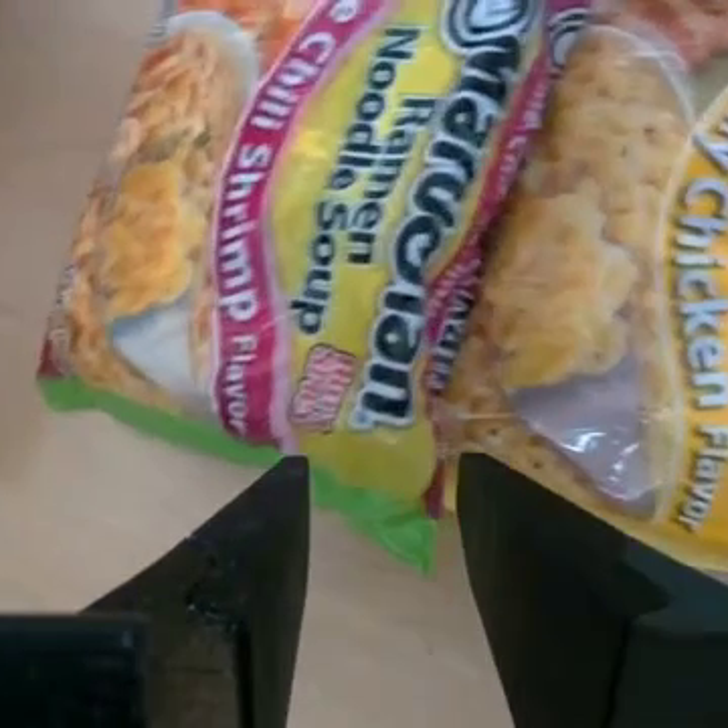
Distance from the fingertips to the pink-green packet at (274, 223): 6.0 cm.
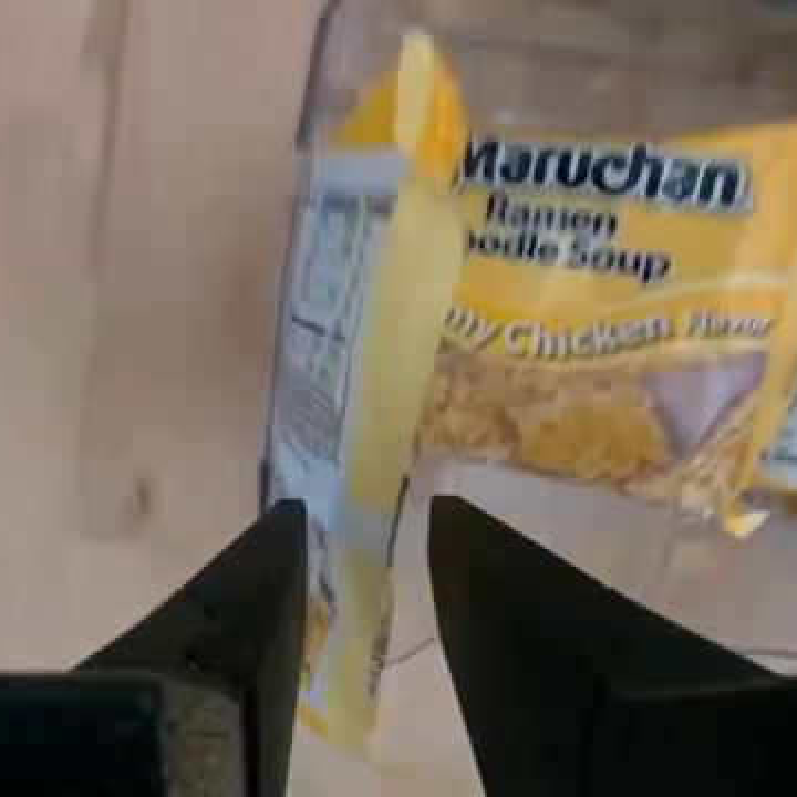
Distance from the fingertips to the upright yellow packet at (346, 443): 1.4 cm.
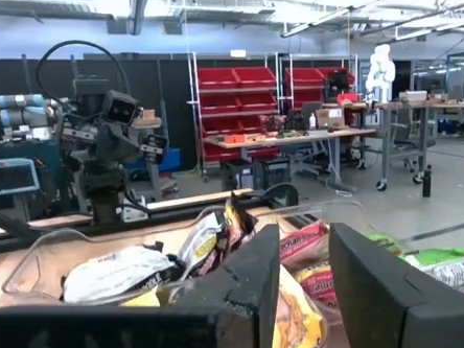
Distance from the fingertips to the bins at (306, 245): 29.4 cm.
